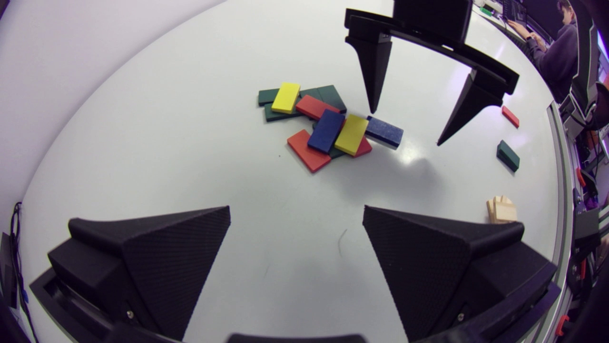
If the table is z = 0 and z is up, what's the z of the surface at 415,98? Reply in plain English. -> Its height is 0.0 inches.
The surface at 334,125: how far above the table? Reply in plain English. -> Its height is 0.6 inches.
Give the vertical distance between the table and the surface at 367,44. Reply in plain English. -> Its height is 3.2 inches.
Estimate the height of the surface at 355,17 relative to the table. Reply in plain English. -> Its height is 3.9 inches.
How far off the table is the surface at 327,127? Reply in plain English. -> Its height is 0.6 inches.
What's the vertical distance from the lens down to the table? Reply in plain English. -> The camera is at 6.9 inches.
